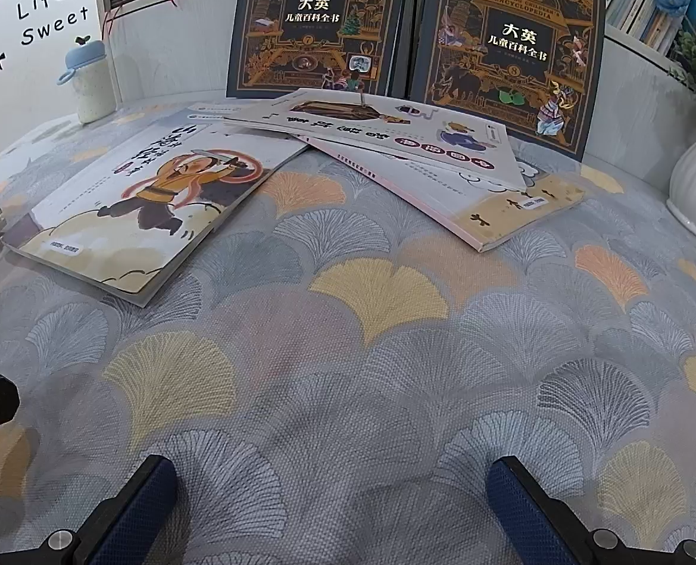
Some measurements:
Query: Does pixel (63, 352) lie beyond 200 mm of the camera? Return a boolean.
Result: False
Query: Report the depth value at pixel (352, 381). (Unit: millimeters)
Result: 123 mm
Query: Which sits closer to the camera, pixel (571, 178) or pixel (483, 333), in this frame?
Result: Pixel (483, 333)
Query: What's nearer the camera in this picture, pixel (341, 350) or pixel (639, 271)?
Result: Pixel (341, 350)
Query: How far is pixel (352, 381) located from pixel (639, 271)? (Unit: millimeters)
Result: 213 mm
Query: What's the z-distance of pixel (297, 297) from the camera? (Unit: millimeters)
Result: 151 mm
